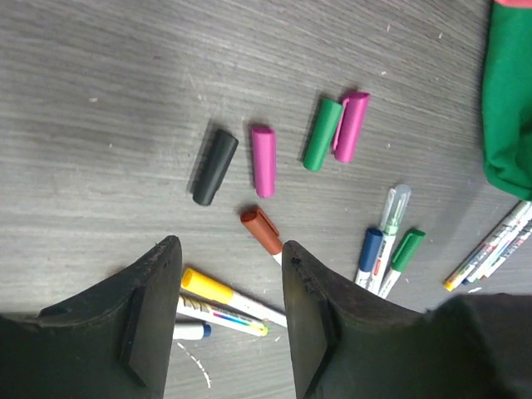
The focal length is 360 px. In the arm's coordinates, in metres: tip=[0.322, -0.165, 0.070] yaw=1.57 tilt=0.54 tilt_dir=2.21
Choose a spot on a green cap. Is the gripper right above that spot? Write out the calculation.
Green cap: pixel (330, 107)
Spot straight below the gripper: (185, 185)
Error right in the picture ≈ 0.080 m
Error up in the picture ≈ 0.035 m
Picture right, in the arm's axes = (cos(yaw), sin(yaw)) = (cos(1.57), sin(1.57)) = (0.001, 1.000)
Picture up, in the arm's axes = (-sin(yaw), cos(yaw)) = (-1.000, 0.001)
Move = error right · picture right + error up · picture up = 0.080 · (0.001, 1.000) + 0.035 · (-1.000, 0.001) = (-0.035, 0.080) m
New position = tip + move = (0.322, -0.165) + (-0.035, 0.080) = (0.287, -0.085) m
Distance to move = √((-0.035)² + 0.080²) = 0.087 m
Lined up (within 0.02 m)? 0.087 ≥ 0.02, so no
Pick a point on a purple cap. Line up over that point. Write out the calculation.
Purple cap: pixel (354, 103)
Spot straight below the gripper: (185, 185)
Error right in the picture ≈ 0.096 m
Error up in the picture ≈ 0.035 m
Picture right, in the arm's axes = (cos(yaw), sin(yaw)) = (cos(1.57), sin(1.57)) = (0.001, 1.000)
Picture up, in the arm's axes = (-sin(yaw), cos(yaw)) = (-1.000, 0.001)
Move = error right · picture right + error up · picture up = 0.096 · (0.001, 1.000) + 0.035 · (-1.000, 0.001) = (-0.035, 0.096) m
New position = tip + move = (0.322, -0.165) + (-0.035, 0.096) = (0.287, -0.069) m
Distance to move = √((-0.035)² + 0.096²) = 0.102 m
Lined up before moving (within 0.02 m)? 0.102 ≥ 0.02, so no
